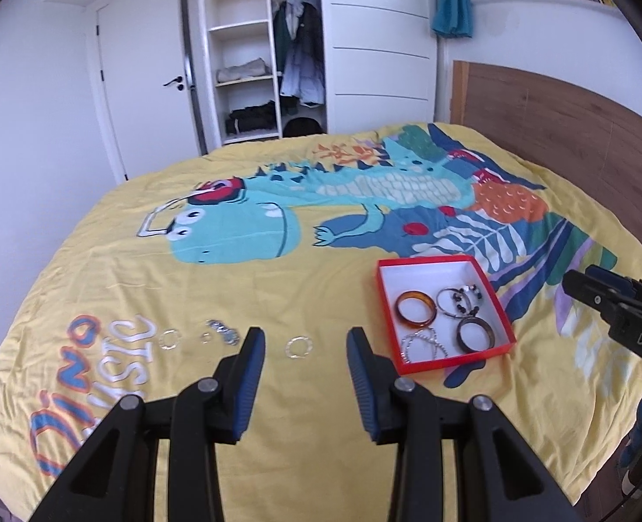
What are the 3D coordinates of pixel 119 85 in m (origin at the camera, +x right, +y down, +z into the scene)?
(-1.548, -1.394, 1.314)

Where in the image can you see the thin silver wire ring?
(298,347)

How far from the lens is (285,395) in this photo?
0.324 m

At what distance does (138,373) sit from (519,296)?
682mm

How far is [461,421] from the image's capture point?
0.065 meters

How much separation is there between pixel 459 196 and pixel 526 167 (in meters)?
0.376

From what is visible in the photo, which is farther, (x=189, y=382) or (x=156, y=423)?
(x=189, y=382)

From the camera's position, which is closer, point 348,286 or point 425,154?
point 348,286

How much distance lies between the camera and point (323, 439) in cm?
27.8

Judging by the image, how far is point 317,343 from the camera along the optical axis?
15.23 inches

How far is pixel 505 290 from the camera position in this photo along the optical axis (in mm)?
431

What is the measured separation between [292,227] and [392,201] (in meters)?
0.282

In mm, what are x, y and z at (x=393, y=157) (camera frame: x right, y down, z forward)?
(283, -398, 959)

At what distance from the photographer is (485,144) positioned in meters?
0.846

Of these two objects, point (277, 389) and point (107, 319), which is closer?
point (277, 389)

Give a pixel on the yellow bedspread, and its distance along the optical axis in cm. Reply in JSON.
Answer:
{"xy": [310, 406], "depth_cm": 31.3}

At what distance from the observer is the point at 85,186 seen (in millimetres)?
1397

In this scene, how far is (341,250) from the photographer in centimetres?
54.4

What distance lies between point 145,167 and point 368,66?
73.57 inches
